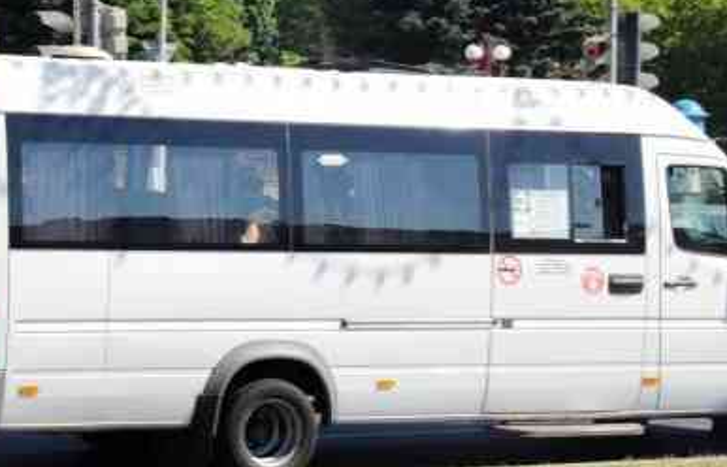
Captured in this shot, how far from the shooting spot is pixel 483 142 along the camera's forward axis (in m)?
13.6

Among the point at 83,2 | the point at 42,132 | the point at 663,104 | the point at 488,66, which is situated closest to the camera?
the point at 42,132

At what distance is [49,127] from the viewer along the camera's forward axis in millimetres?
12248

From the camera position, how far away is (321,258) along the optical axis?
12968 mm

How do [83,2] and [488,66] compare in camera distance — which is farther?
[488,66]

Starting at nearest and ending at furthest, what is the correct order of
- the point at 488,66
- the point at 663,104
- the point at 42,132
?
the point at 42,132
the point at 663,104
the point at 488,66

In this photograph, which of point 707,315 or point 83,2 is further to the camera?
point 83,2

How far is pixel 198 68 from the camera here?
505 inches

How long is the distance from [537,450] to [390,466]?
1317mm

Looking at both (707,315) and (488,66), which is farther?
(488,66)

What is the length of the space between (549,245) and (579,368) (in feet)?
2.63

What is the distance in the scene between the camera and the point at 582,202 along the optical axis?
1387cm

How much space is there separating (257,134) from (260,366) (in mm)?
1379

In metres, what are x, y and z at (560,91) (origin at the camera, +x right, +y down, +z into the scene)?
(1.27, -0.92, 13.99)

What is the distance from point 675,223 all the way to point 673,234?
9cm

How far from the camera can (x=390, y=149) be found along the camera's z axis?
43.6ft

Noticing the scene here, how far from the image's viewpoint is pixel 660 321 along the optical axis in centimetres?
1406

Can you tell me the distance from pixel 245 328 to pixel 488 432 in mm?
3582

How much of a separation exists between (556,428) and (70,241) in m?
3.58

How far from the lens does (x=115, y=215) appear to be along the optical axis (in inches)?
487

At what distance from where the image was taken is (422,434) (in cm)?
1565

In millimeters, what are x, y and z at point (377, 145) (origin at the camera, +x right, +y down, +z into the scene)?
(86, -536, 13262)

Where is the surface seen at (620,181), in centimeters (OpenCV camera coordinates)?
(165, -33, 1397)
